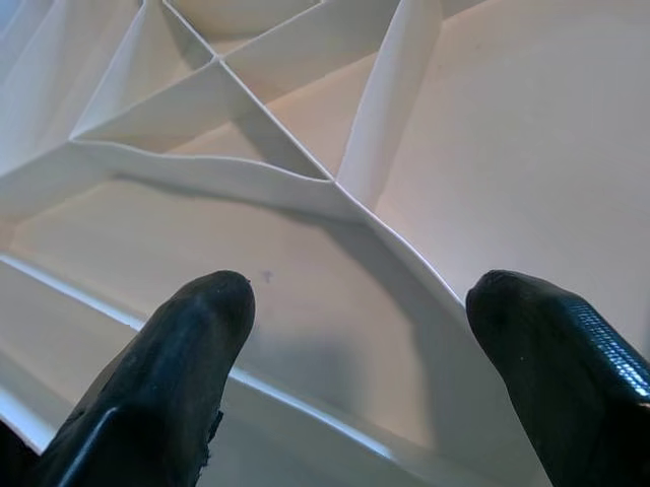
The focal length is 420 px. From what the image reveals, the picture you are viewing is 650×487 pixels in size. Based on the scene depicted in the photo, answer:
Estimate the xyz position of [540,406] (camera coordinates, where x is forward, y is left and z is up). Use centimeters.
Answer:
(7.4, -3.8, -2.9)

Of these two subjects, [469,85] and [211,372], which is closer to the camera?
[211,372]

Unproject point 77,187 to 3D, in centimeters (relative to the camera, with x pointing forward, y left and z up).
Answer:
(22.6, 13.7, 3.1)

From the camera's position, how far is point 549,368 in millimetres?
71

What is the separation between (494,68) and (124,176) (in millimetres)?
178

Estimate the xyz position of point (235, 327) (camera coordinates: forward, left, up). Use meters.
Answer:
(0.092, 0.020, -0.018)

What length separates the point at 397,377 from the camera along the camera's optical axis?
123 millimetres

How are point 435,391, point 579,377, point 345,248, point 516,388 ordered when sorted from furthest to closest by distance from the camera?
point 345,248
point 435,391
point 516,388
point 579,377

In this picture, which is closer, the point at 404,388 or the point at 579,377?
the point at 579,377

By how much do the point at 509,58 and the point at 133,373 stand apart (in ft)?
0.510

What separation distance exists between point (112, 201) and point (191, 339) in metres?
0.174

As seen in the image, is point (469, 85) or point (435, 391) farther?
point (469, 85)

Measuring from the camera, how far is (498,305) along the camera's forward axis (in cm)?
8.9

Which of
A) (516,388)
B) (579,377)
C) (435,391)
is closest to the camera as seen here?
(579,377)

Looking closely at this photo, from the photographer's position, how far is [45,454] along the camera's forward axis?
0.056 m

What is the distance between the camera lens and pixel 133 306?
0.585 ft

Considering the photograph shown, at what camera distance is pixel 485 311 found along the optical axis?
0.095 m

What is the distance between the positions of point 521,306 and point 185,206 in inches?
6.14

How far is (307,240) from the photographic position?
0.157 metres

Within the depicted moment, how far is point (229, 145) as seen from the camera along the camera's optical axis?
0.196 meters

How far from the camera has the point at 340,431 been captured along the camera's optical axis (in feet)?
0.378

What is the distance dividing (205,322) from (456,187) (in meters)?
0.099

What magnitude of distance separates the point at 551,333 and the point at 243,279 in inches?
2.64
